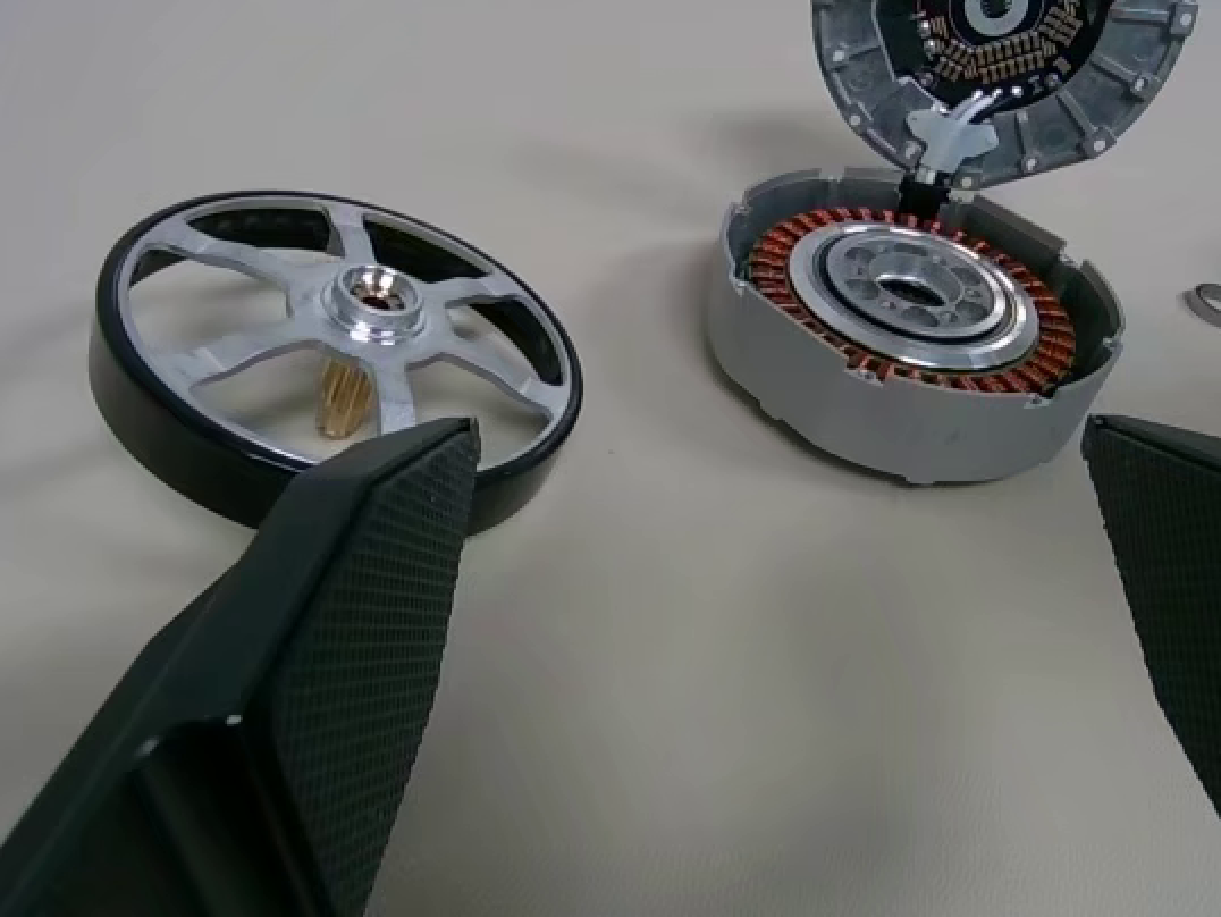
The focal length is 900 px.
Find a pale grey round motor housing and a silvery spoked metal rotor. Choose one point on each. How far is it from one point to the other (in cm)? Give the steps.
Pale grey round motor housing: at (927, 434), depth: about 17.6 cm
Silvery spoked metal rotor: at (373, 305), depth: about 16.0 cm
Gap in the image plane: about 10.6 cm
Depth gap = 17.6 - 16.0 = 1.6 cm
Distance = sqrt(gap in the image plane^2 + depth gap^2) = sqrt(10.6^2 + 1.6^2) = 10.7 cm
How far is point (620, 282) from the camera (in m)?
0.229
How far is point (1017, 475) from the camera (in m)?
0.200
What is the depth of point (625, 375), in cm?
20.0
